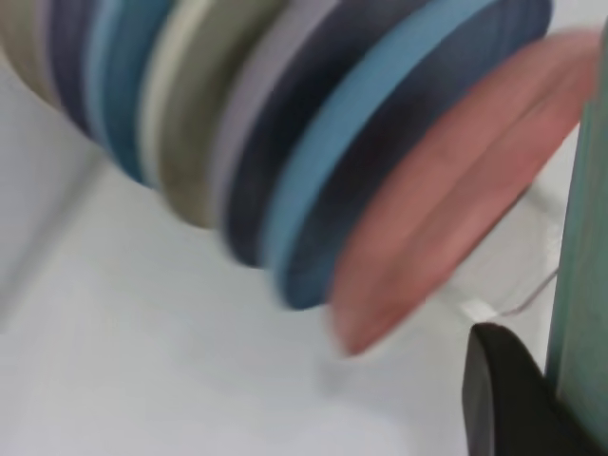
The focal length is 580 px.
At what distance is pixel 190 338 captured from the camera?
43.1 centimetres

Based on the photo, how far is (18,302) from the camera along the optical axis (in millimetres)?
467

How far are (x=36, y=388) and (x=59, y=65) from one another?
0.969ft

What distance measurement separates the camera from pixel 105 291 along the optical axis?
1.477 ft

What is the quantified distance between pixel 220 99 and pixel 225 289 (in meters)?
0.215

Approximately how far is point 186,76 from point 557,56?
0.433 ft

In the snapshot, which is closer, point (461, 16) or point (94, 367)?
point (461, 16)

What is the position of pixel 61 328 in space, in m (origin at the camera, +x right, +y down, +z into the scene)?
(-0.193, 0.073, 0.456)

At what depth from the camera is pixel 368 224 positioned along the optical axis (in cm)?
19.6

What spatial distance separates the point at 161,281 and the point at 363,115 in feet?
0.962

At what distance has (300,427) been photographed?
405 mm

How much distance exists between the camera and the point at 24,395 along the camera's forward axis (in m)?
0.457

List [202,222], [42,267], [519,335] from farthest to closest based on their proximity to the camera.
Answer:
1. [42,267]
2. [519,335]
3. [202,222]

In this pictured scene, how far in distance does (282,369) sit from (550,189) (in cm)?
21.8

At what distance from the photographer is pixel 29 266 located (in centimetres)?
46.8

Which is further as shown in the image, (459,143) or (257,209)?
(257,209)

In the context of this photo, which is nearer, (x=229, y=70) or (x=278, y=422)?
(x=229, y=70)

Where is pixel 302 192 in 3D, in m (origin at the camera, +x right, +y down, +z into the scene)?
(-0.003, -0.015, 0.199)

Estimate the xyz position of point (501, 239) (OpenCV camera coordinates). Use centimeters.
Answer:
(12.6, 0.3, 38.7)

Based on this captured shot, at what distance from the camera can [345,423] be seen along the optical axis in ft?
1.308

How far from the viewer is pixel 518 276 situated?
383mm

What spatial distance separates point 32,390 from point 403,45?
0.404m

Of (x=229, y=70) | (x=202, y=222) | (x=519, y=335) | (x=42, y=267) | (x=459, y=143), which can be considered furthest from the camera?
(x=42, y=267)
